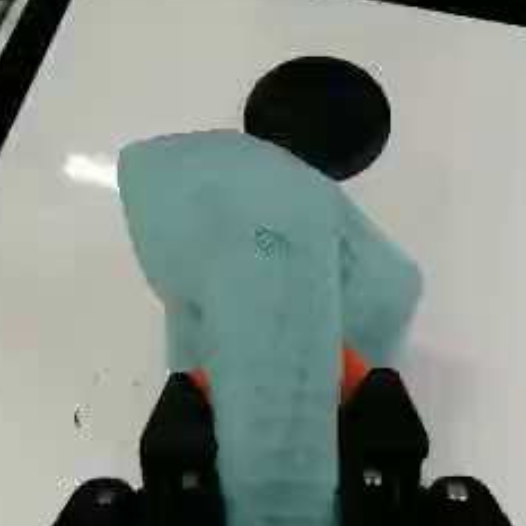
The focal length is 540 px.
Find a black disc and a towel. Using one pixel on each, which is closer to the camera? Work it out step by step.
Black disc: pixel (317, 107), depth: about 33.1 cm
Towel: pixel (272, 274), depth: about 12.3 cm
Depths: 12.3 < 33.1
Answer: towel
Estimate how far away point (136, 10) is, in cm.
35.9
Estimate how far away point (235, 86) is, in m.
0.339
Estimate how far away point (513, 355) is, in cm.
28.2
